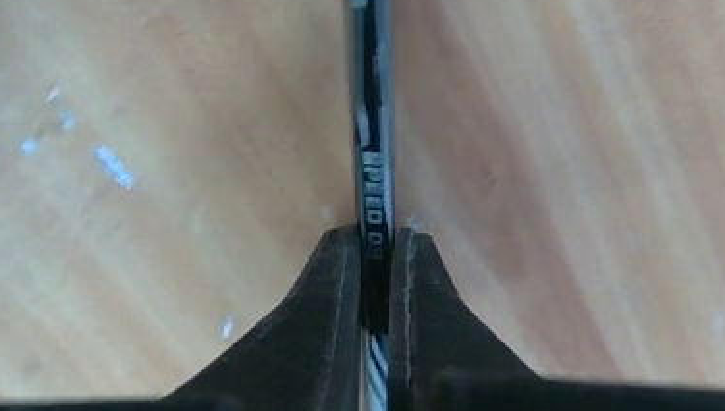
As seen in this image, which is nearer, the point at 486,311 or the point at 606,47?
the point at 606,47

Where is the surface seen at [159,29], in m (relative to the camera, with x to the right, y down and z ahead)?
(-0.032, -0.028, 0.128)

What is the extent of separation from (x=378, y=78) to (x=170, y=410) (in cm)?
10.8

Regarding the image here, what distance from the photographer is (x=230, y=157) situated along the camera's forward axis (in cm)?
14.0

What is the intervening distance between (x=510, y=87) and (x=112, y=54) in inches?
2.62

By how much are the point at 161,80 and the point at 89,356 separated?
5.5cm

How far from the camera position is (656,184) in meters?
0.16

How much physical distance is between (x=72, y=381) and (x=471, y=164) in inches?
3.28

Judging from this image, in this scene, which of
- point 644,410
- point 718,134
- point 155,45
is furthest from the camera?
point 718,134

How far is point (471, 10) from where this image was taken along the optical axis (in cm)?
13.5

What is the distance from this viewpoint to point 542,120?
14.7cm

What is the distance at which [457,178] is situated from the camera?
15.0 cm

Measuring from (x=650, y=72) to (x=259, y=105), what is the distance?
7.0cm

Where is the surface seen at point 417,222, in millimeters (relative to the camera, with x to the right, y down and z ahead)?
(10, 3, 152)

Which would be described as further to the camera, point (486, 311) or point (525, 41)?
point (486, 311)

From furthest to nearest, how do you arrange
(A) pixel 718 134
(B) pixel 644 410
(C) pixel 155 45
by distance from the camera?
1. (A) pixel 718 134
2. (C) pixel 155 45
3. (B) pixel 644 410

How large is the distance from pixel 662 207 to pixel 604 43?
3.7cm

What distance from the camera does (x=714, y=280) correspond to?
0.17 metres

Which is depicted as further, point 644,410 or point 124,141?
point 124,141

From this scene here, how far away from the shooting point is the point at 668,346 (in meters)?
0.18

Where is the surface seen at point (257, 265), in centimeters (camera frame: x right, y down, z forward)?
(-1.9, 1.1, 15.1)

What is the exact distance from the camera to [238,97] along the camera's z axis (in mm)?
136

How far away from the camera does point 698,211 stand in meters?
0.16
